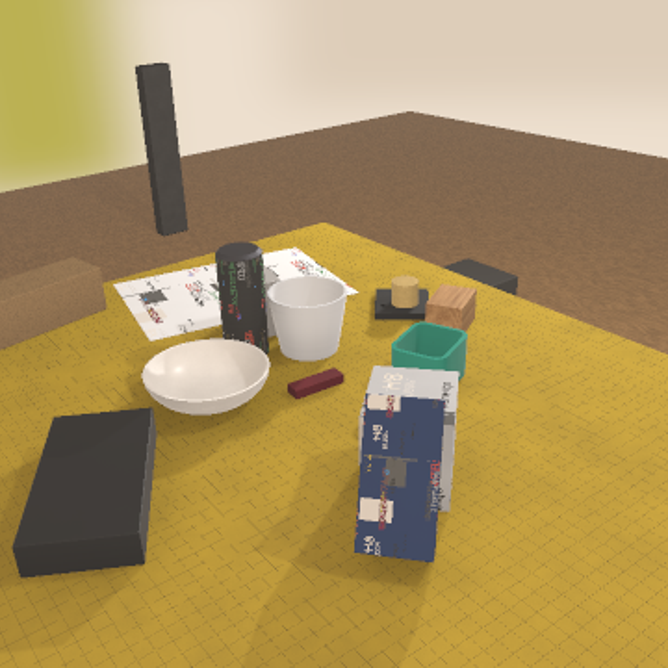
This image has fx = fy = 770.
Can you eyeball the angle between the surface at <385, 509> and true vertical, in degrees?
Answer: 31 deg.
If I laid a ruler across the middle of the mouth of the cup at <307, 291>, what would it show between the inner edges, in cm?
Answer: 8.7 cm.
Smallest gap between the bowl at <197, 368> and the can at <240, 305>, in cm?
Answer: 0.7 cm.
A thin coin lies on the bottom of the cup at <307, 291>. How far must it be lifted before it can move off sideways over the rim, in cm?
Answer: 7.0 cm.
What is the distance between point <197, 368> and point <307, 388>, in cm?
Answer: 13.3 cm.
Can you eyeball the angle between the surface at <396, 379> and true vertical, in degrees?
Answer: 90 deg.
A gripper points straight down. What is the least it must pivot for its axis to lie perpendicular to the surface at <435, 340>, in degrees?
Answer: 90 deg.
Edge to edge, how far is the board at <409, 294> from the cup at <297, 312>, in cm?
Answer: 7.2 cm.
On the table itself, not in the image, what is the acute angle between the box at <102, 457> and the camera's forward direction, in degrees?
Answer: 8 deg.
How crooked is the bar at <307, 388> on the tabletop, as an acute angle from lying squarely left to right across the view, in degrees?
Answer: 34 deg.
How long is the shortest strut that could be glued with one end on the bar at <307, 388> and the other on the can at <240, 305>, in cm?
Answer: 7.7 cm.
